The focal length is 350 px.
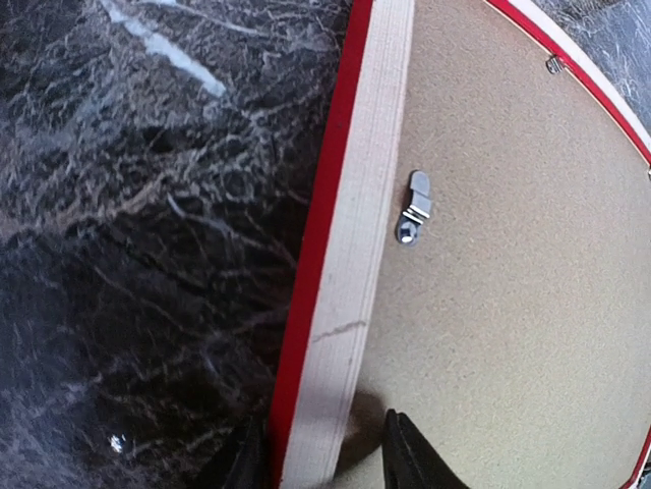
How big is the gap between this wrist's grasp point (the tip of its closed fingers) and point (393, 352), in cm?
3.2

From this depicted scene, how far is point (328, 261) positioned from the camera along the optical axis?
0.278 ft

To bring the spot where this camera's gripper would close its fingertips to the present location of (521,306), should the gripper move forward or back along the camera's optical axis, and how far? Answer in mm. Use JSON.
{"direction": "forward", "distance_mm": 29}

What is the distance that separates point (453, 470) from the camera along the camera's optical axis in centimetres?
11.3

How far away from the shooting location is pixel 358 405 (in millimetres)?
99

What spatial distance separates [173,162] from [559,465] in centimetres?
23.9

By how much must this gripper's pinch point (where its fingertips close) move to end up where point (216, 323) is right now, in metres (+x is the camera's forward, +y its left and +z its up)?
(0.000, 0.030, 0.033)

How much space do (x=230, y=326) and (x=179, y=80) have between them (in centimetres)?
7.2

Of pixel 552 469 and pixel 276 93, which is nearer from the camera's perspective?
pixel 276 93

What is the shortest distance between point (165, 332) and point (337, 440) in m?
0.055

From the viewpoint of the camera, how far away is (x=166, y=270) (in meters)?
0.088

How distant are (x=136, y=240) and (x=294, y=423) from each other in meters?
0.063

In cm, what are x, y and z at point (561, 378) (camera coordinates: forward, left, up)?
(13.3, -12.0, -6.5)

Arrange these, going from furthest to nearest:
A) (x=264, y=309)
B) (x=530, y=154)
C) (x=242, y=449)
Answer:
(x=530, y=154) → (x=264, y=309) → (x=242, y=449)

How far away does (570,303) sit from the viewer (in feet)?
0.438

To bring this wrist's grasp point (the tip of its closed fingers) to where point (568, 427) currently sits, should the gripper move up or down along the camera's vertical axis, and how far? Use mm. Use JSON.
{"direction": "down", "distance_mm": 45}

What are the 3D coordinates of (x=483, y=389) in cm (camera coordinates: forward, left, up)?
(11.6, -6.4, -5.5)

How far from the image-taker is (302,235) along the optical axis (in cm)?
10.1

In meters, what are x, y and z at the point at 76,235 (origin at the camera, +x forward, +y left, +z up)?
(0.079, 0.065, 0.003)

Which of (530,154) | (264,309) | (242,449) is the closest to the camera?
(242,449)

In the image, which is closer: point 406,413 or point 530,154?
point 406,413

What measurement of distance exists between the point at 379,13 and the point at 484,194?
72mm

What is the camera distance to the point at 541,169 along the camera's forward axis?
5.02 inches

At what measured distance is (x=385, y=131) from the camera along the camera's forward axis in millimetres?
91

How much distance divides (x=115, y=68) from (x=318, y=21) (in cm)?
6.8

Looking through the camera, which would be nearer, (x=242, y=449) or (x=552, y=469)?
(x=242, y=449)

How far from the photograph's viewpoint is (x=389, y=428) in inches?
3.41
